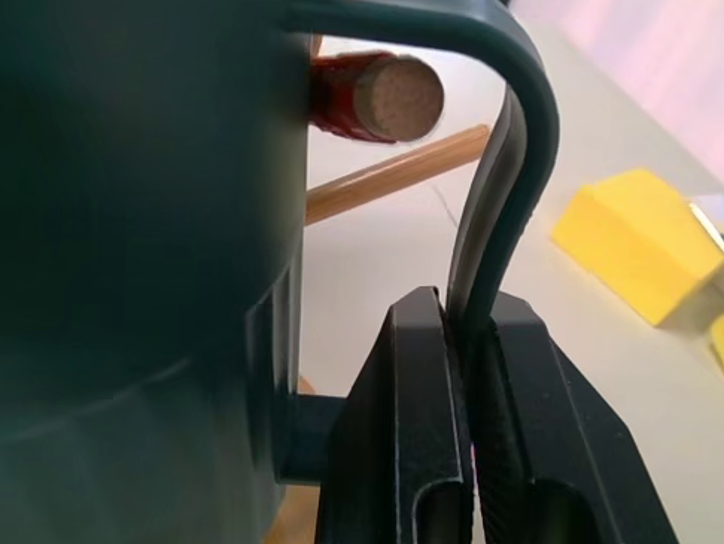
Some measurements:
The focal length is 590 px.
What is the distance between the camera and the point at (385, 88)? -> 6.1 cm
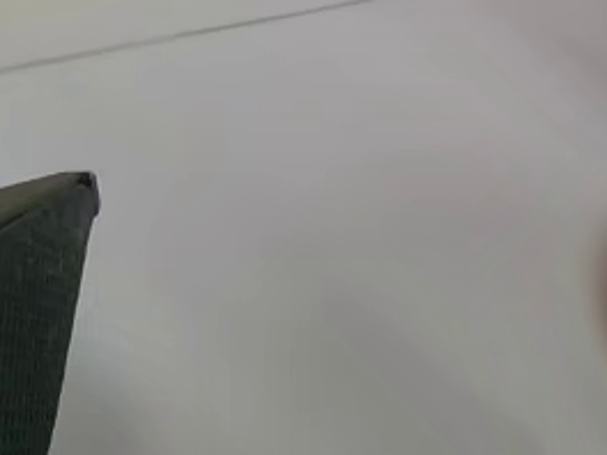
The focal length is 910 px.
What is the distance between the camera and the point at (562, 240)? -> 24.0 cm
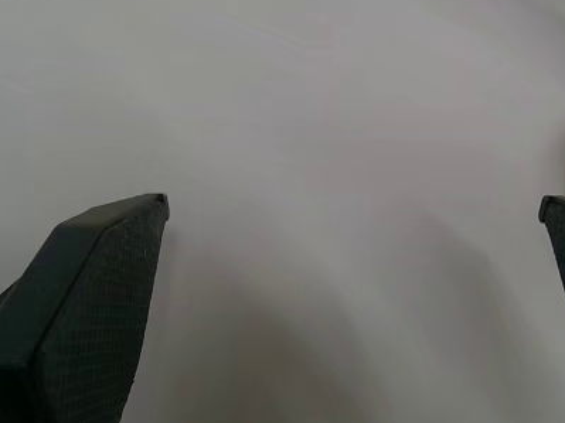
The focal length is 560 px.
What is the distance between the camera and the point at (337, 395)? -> 11.2 cm
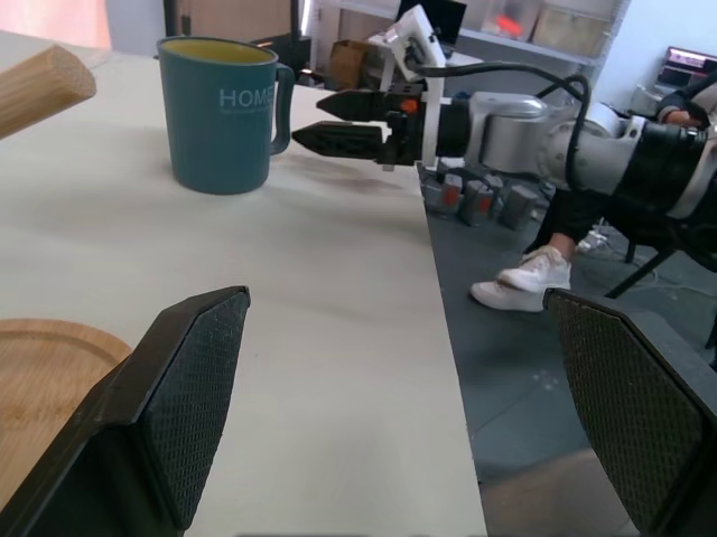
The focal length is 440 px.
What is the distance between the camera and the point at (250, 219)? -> 31.5 cm
